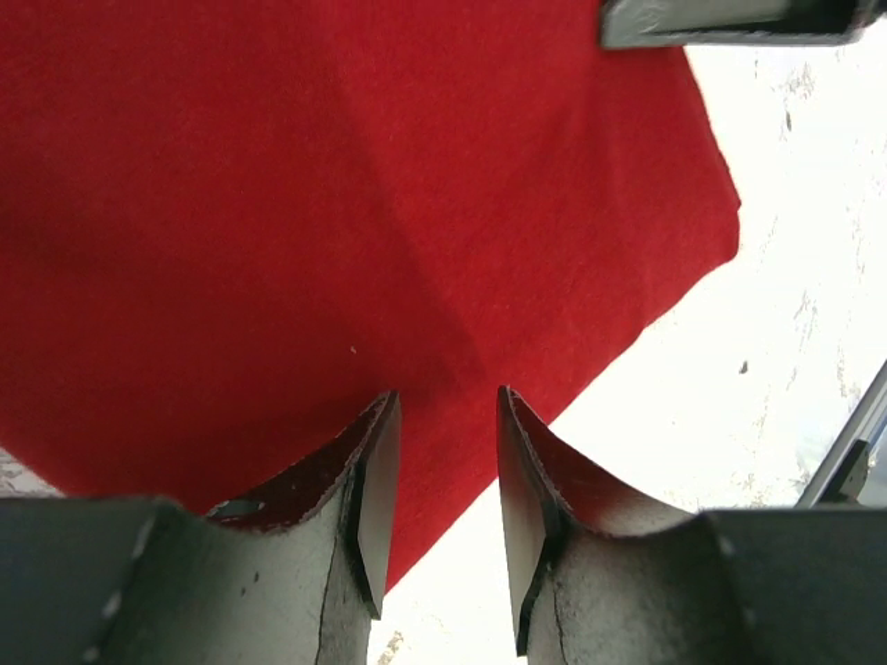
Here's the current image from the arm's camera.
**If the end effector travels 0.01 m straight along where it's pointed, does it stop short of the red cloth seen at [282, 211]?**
yes

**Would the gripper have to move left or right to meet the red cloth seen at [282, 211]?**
Left!

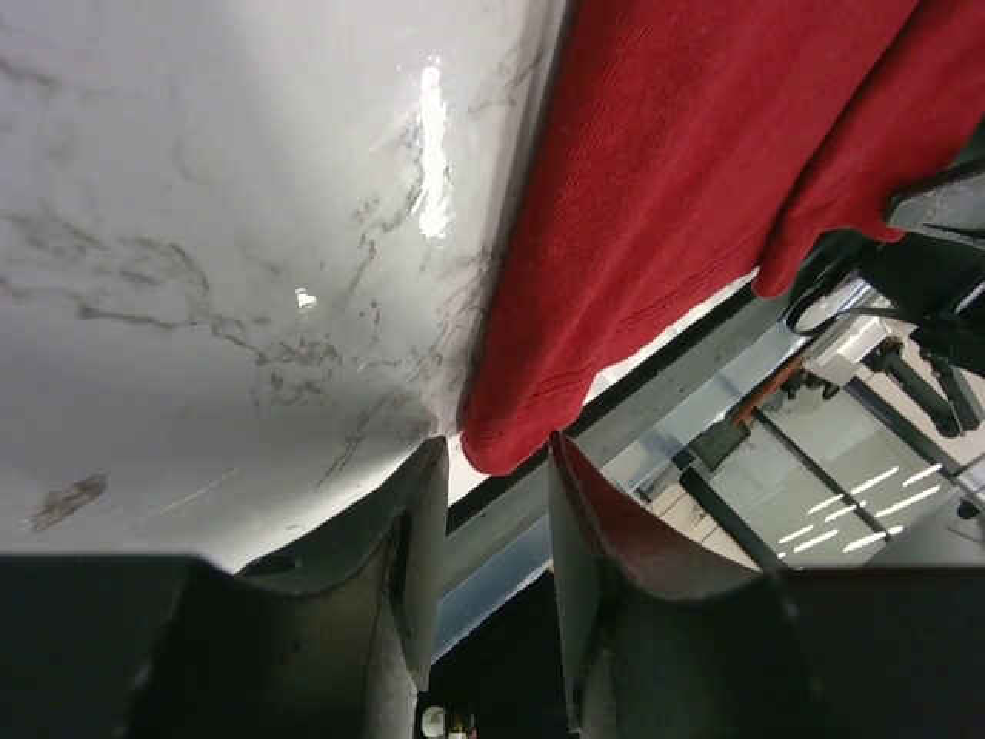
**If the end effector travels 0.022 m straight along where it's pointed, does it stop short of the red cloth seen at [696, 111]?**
no

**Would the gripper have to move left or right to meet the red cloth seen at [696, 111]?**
Right!

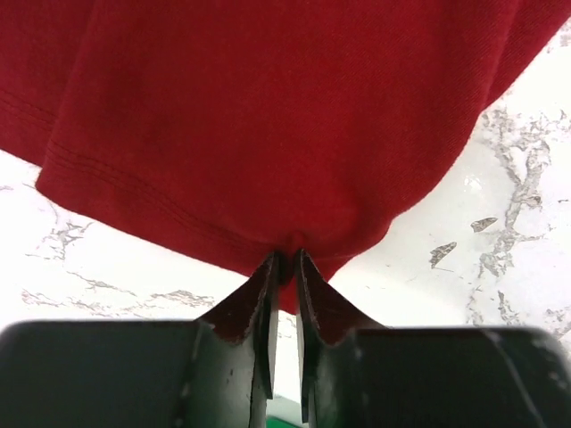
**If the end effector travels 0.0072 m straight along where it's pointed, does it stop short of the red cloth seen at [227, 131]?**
yes

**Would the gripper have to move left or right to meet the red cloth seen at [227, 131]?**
Left!

